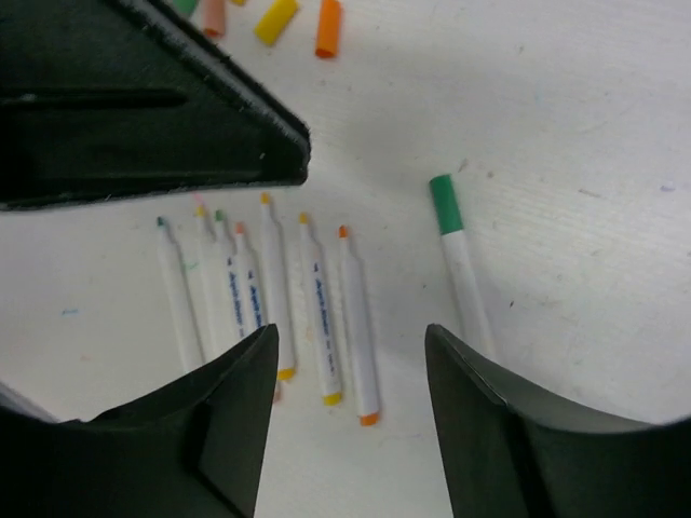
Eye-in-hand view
Question: Camera view: the green cap at pixel (x=449, y=220) left or right of the gripper?
Answer: Right.

Question: Camera view: the orange cap at pixel (x=329, y=16) left or right of the gripper?
Answer: Left.

Question: Camera view: the white pen at pixel (x=313, y=264) left or right of the gripper?
Answer: Left.

Question: How far away does the white pen at pixel (x=313, y=264) sit from the point where this was shot?
Answer: 24.8 centimeters.

Question: Report the distance the orange cap at pixel (x=329, y=16) lies ahead of the fingertips along the gripper's heading.
Answer: 18.4 centimeters.

Question: how much further forward from the jaw tips to the green cap at pixel (x=449, y=220)
Answer: 8.0 centimeters.

